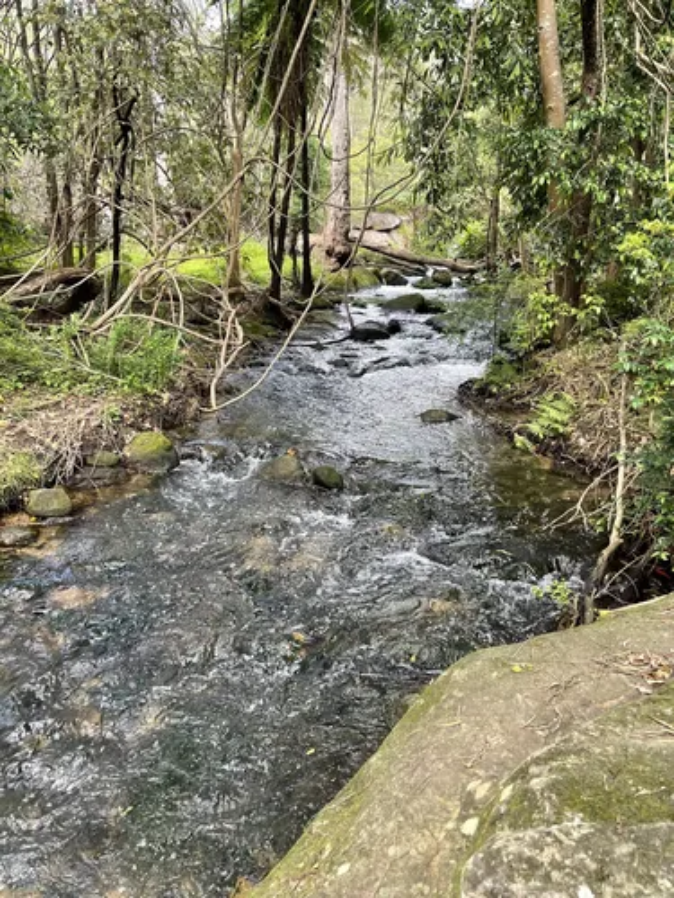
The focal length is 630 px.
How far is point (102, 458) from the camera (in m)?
6.00
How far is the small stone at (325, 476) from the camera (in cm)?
606.6
